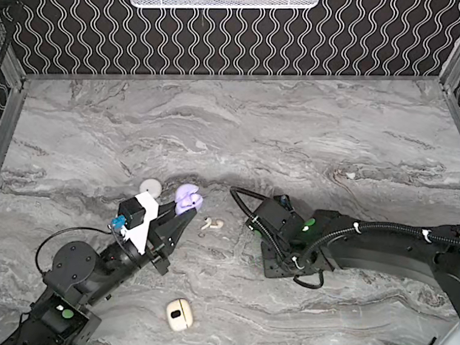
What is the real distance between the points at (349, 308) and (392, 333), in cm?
8.3
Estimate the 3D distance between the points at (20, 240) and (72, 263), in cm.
41.7
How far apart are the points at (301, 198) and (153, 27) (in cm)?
55.9
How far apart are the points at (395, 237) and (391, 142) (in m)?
0.593
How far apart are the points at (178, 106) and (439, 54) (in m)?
0.711
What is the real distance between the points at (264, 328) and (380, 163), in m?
0.470
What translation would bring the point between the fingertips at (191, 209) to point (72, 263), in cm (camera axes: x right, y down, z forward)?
-14.9, 4.5, -13.5
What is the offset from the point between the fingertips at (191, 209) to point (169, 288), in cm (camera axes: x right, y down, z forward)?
-4.8, 18.2, 15.2
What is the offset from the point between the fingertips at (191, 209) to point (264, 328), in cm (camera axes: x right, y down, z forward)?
13.0, 24.0, 10.9
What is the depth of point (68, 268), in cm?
58.4
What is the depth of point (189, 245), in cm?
93.0
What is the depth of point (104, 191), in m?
1.014
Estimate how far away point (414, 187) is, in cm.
102.0
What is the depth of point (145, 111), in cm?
115.8
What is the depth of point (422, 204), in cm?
99.7
